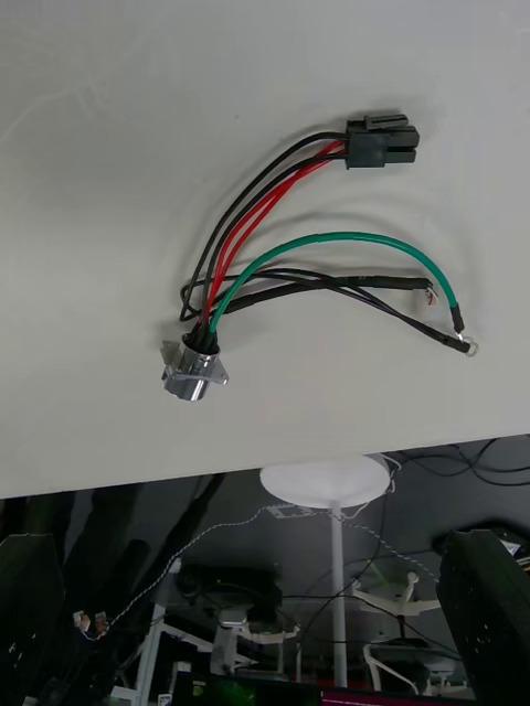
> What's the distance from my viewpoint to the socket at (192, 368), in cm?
About 22.5 cm.
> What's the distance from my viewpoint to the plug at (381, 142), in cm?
About 14.4 cm.
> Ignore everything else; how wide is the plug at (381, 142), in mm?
I'd estimate 16 mm.
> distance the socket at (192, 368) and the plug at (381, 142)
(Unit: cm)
About 13.6 cm, straight-line.
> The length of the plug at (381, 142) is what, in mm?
It measures roughly 24 mm.
